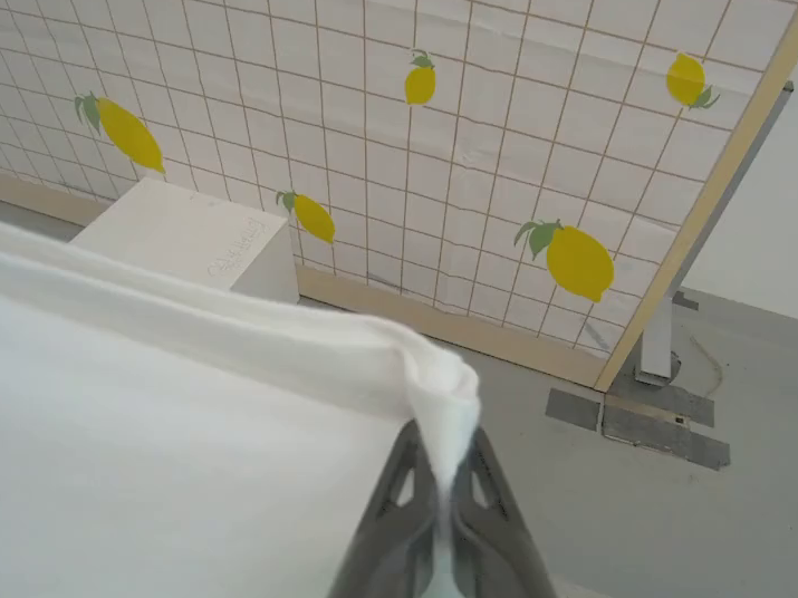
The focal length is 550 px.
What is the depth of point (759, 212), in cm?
69.5
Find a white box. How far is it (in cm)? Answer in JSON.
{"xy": [171, 231], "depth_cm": 70.1}
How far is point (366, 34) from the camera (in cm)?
51.7
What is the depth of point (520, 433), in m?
0.735
